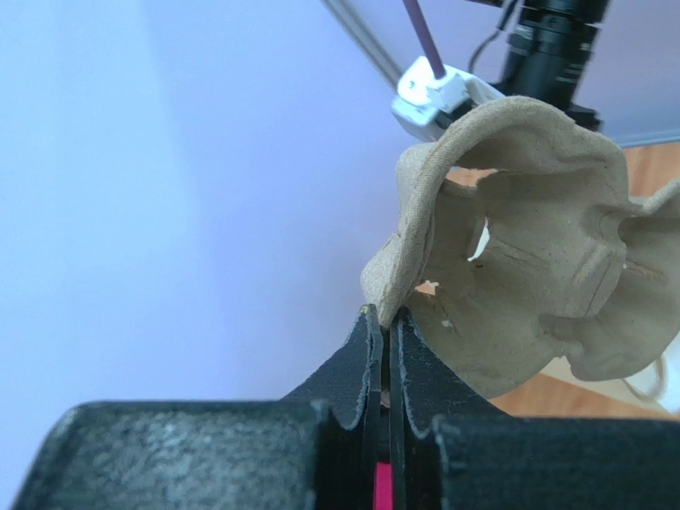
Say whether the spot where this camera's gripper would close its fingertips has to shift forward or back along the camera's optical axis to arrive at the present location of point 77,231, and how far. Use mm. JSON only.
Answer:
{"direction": "forward", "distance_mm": 487}

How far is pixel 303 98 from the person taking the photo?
84.3 centimetres

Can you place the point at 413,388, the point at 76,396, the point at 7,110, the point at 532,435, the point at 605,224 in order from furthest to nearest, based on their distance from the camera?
the point at 76,396
the point at 7,110
the point at 605,224
the point at 413,388
the point at 532,435

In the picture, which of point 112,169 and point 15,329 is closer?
point 15,329

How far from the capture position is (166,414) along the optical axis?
34mm

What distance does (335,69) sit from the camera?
0.886 m

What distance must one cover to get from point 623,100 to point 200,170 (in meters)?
0.729

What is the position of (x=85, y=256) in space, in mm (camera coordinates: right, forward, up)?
(-332, 641, -2)

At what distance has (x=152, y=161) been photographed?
689 millimetres

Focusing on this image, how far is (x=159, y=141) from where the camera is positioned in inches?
27.30

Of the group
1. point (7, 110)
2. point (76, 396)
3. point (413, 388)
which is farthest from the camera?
point (76, 396)

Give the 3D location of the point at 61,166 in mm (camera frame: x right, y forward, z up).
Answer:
(-351, 623, 113)

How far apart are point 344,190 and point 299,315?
25.7cm

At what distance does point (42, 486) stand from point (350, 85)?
94.5 centimetres

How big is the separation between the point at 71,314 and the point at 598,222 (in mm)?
655

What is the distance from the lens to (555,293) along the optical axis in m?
0.156

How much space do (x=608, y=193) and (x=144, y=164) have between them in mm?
658

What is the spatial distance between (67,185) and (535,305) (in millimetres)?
636

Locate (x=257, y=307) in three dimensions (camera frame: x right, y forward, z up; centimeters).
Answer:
(-13.6, 79.5, -8.9)

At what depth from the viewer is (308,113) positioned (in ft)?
2.790

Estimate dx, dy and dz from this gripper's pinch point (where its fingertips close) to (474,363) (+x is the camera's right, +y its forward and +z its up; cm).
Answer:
(3.1, 0.6, -1.7)

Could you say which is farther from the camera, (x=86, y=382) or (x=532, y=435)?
(x=86, y=382)

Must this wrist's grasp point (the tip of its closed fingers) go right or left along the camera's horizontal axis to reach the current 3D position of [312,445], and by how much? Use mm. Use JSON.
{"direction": "left", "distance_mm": 18}

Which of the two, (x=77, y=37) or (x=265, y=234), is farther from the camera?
(x=265, y=234)

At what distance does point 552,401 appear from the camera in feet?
2.091

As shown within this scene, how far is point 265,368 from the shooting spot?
80.8 centimetres

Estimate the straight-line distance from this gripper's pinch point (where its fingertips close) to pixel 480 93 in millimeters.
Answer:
196
